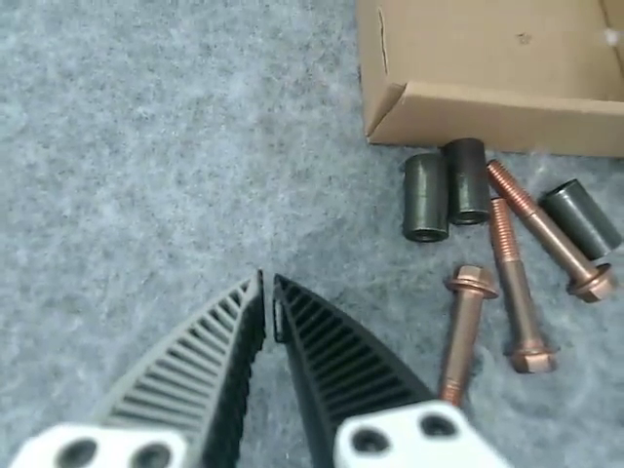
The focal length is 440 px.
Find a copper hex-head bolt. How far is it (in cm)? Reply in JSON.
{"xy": [473, 285], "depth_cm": 17.5}
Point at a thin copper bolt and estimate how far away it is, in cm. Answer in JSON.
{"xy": [531, 356], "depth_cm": 17.5}
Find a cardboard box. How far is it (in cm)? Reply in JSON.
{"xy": [521, 75], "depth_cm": 22.4}
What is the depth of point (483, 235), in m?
0.195
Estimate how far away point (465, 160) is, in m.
0.190
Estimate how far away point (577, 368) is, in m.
0.187
